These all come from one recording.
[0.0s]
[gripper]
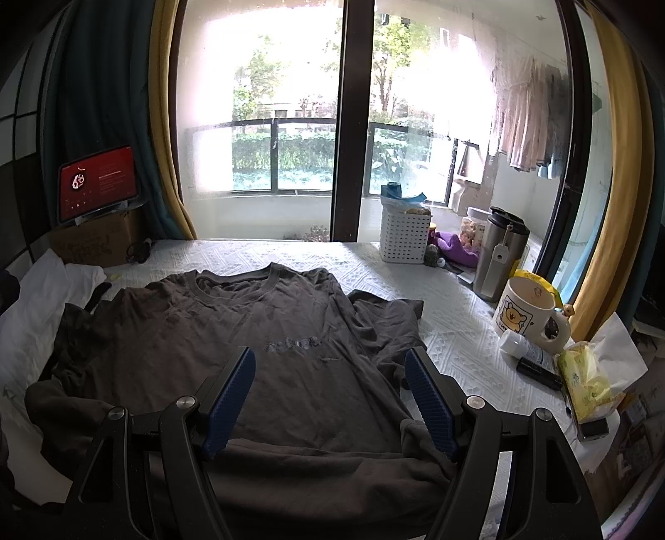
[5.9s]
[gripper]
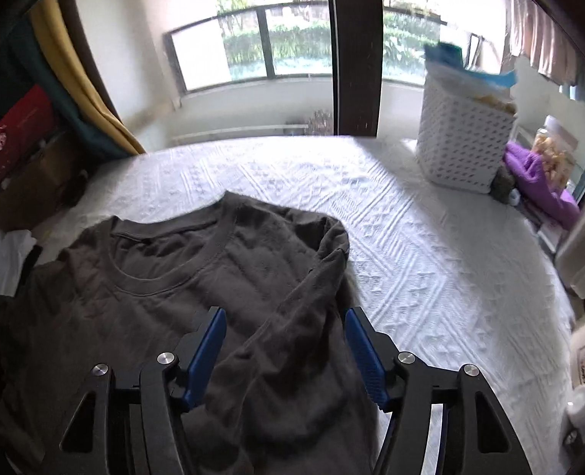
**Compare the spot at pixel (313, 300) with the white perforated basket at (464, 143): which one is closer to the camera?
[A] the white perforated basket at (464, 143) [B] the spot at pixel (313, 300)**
B

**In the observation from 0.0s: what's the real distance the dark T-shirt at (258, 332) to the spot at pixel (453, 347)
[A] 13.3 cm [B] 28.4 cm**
B

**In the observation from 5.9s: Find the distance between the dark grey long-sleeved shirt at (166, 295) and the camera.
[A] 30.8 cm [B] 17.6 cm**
B

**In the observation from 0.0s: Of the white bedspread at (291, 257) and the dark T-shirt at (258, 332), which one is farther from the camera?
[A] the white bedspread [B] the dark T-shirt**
A

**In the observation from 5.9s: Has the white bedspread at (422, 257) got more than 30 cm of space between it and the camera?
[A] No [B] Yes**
A

